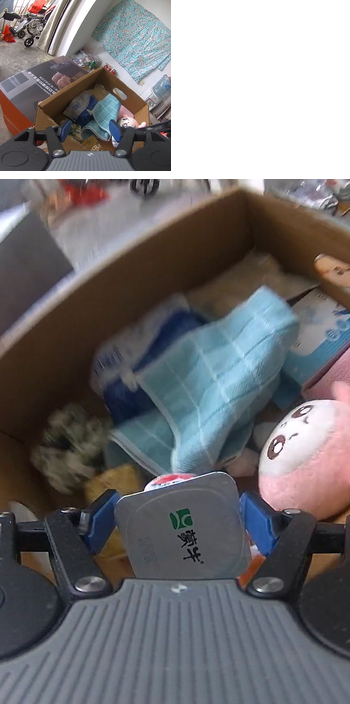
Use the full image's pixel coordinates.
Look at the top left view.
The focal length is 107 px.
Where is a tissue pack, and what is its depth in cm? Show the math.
Pixel: (77, 105)
Edge pixels: (72, 100), (92, 115)
Apparent size = √((92 - 72)² + (115 - 100)²) = 25 px
Real size ≈ 8.2 cm
Depth = focal length × real size / apparent size = 107 × 8.2 / 25 = 35.1 cm
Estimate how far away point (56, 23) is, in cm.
117.5
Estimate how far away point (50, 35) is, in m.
1.292
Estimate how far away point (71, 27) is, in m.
1.257
